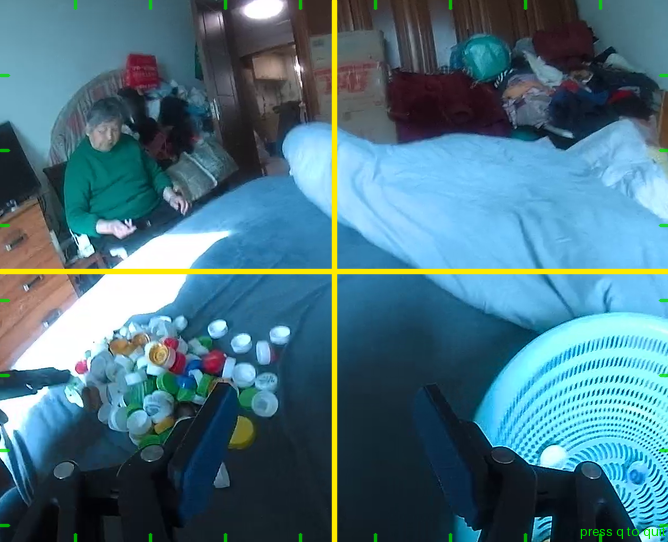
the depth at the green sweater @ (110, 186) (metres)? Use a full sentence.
From the lens, the green sweater @ (110, 186) is about 1.127 m away.
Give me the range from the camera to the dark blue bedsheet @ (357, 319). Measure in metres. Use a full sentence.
The range from the camera to the dark blue bedsheet @ (357, 319) is 0.504 m.
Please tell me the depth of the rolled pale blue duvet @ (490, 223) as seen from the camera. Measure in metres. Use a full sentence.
The distance from the camera to the rolled pale blue duvet @ (490, 223) is 0.602 m.
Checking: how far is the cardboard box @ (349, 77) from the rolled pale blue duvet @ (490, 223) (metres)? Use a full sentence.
distance from the cardboard box @ (349, 77) to the rolled pale blue duvet @ (490, 223) is roughly 1.379 m
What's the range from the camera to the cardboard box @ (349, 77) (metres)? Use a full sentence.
The distance between the lens and the cardboard box @ (349, 77) is 1.564 m.
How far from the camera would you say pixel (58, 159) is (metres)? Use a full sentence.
The range from the camera to pixel (58, 159) is 1.218 m.
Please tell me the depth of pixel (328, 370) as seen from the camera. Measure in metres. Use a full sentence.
Looking through the camera, pixel (328, 370) is about 0.412 m away.
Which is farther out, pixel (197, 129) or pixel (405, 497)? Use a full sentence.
Ranking pixel (197, 129) and pixel (405, 497) by depth, the farther comes out as pixel (197, 129).
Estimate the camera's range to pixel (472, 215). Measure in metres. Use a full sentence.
The depth of pixel (472, 215) is 0.649 m.
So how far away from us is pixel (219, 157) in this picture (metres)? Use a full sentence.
Measured from the camera, pixel (219, 157) is 2.013 m away.
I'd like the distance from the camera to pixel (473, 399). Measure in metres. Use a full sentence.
In this image, the depth of pixel (473, 399) is roughly 0.341 m.
